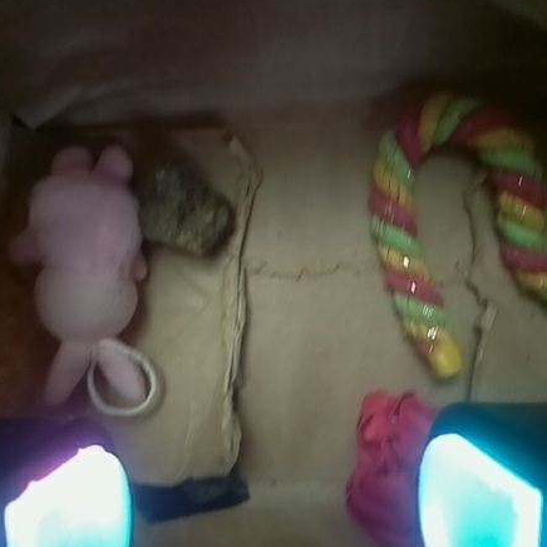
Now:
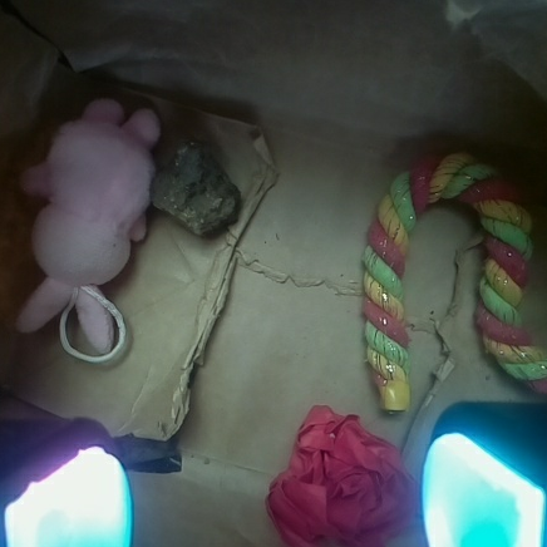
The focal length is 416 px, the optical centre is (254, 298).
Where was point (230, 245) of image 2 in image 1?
[234, 256]
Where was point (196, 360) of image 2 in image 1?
[234, 382]
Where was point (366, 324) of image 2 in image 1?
[395, 295]
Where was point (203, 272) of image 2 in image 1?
[216, 292]
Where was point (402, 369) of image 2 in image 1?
[444, 331]
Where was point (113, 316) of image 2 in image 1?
[138, 363]
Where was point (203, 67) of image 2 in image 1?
[156, 87]
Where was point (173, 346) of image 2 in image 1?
[207, 374]
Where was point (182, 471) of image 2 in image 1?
[252, 498]
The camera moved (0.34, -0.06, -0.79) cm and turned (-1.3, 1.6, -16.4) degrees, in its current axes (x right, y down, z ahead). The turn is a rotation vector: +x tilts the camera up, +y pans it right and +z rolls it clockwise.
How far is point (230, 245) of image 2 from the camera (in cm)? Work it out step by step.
In image 1: (234, 256)
Lens distortion: small
Without the rotation = (234, 256) rotated by (1.3, -1.6, 16.4) degrees = (237, 241)
Parallax in x = 237 - 230 = 7 px, too small to triangulate
Depth: about 17.7 cm
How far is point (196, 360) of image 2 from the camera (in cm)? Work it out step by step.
In image 1: (234, 382)
Lens distortion: small
Without the rotation = (234, 382) rotated by (1.3, -1.6, 16.4) degrees = (201, 362)
Parallax in x = 201 - 196 = 5 px, too small to triangulate
Depth: about 17.6 cm
